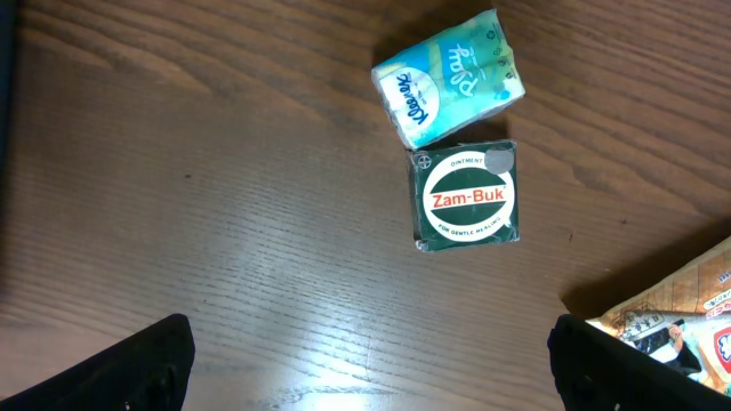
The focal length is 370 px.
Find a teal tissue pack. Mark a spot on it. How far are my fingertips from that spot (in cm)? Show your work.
Where the fingertips would meet: pixel (364, 337), depth ≈ 9.5 cm
Teal tissue pack: pixel (448, 83), depth ≈ 20.2 cm
Forward = object depth − fingertip depth = 20.2 − 9.5 = 10.7 cm
Right of the fingertips ≈ 4.4 cm
Down from the fingertips ≈ -10.1 cm
Distance = √(forward² + right² + down²) = √(10.7² + 4.4² + (-10.1)²) = 15.4 cm
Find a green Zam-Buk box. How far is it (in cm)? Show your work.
Location: (463, 184)
Edges: (413, 202), (515, 190)
Span in the image = √((515 − 413)² + (202 − 190)²) = 103 px
Physical span ≈ 6.2 cm
Distance from the camera = focal length × physical span ÷ span in the image = 370 × 6.2 ÷ 103 = 22.3 cm
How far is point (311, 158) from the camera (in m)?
0.240
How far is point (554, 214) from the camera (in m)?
0.253
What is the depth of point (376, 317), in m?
0.264
